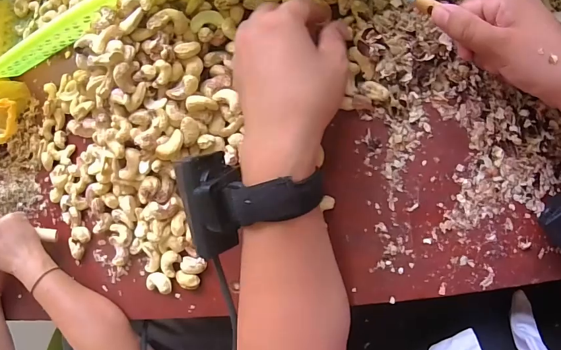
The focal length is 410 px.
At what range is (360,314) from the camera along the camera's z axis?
0.38 m

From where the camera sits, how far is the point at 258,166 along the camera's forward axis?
0.798 feet

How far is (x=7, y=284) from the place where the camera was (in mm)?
434

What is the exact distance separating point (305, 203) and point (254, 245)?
4.4 cm

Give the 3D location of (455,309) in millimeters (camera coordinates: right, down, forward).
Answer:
(165, 121, 340)

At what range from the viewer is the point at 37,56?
0.40 meters

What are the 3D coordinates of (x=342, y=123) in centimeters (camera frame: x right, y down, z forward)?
(4.7, -3.9, 30.4)

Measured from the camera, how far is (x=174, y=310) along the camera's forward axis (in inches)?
13.42

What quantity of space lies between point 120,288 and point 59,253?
0.278 feet

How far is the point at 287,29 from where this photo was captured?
235mm

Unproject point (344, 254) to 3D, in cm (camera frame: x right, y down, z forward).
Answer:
(4.9, 5.9, 30.0)

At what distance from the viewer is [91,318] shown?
33.0 centimetres

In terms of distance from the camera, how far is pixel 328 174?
1.004 ft

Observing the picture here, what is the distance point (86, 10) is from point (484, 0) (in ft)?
0.98

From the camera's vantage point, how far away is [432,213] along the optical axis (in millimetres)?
280
